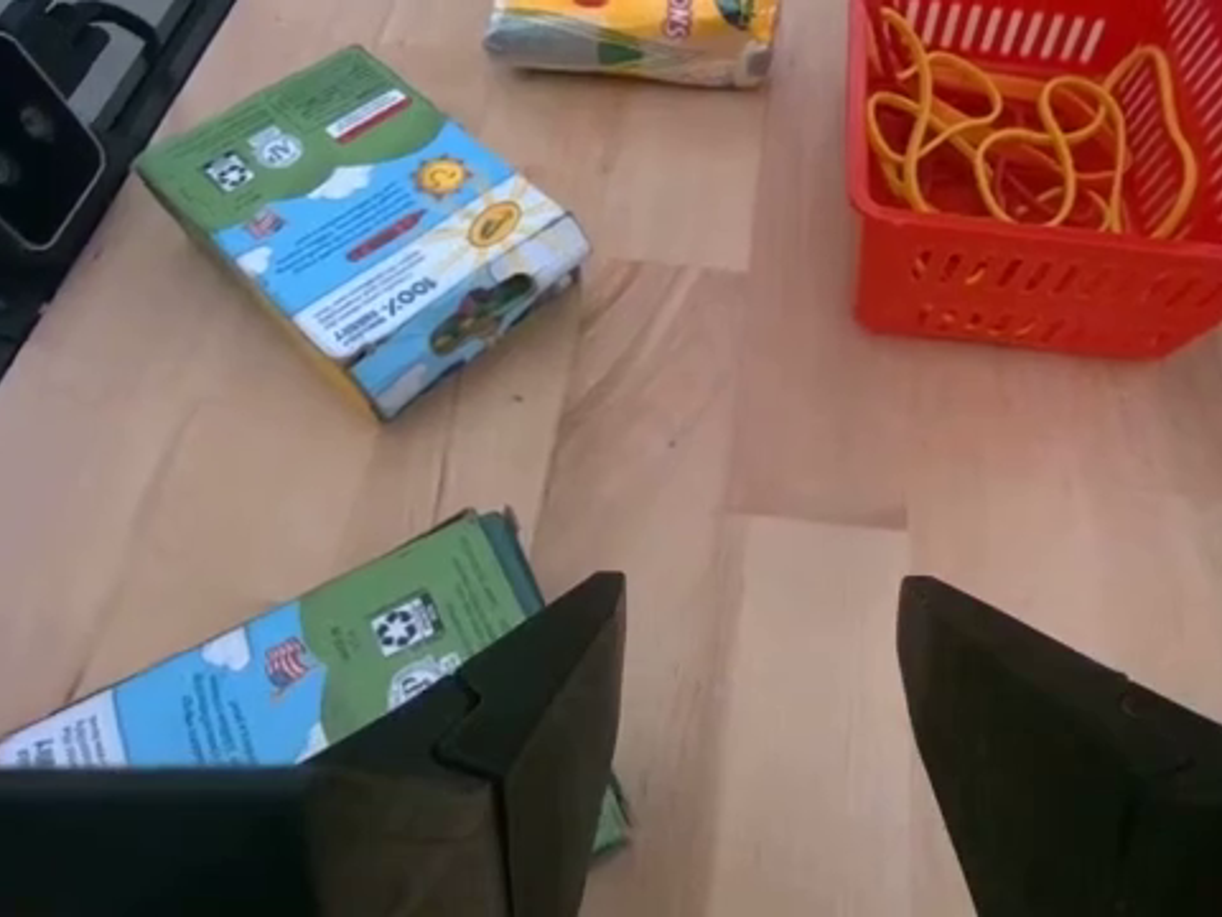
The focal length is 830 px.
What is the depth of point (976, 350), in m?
0.237
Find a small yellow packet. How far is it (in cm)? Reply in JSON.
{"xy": [698, 42], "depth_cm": 26.7}
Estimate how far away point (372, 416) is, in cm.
21.2
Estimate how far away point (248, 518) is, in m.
0.203
